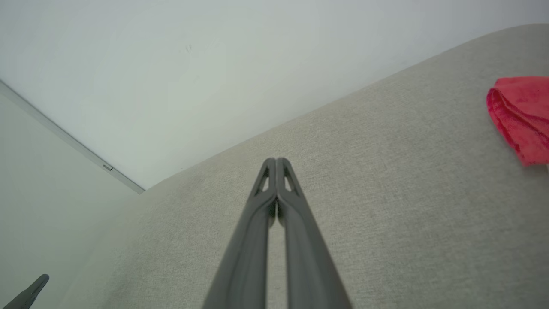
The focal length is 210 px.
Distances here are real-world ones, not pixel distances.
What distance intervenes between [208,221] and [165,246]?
0.307 feet

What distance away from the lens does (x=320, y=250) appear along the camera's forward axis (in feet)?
0.197

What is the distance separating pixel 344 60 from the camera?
543 millimetres

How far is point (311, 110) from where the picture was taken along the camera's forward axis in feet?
2.087

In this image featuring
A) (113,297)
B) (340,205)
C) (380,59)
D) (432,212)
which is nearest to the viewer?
(432,212)

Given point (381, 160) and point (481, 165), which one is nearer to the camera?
point (481, 165)

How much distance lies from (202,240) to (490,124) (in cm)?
39.3

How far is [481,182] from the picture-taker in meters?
0.181

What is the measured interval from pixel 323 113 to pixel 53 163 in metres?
0.972

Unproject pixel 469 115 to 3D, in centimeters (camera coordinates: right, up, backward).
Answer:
(22.7, 4.4, -23.6)

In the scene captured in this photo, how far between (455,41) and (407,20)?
0.431 feet

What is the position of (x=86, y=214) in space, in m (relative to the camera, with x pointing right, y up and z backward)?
(-0.715, -0.235, -0.779)

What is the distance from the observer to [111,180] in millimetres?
896

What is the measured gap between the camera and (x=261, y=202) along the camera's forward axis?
0.078m

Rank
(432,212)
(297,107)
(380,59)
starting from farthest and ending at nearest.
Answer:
(297,107) > (380,59) > (432,212)

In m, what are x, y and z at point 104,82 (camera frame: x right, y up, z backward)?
(-0.548, 0.229, -0.666)

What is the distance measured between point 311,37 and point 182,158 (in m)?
0.636

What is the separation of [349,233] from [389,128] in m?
0.160

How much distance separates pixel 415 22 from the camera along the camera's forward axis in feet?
1.552

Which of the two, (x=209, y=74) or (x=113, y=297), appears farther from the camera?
(x=209, y=74)

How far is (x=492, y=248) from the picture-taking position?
0.149 metres

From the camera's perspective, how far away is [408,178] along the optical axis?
219 millimetres

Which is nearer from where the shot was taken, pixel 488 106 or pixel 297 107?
pixel 488 106
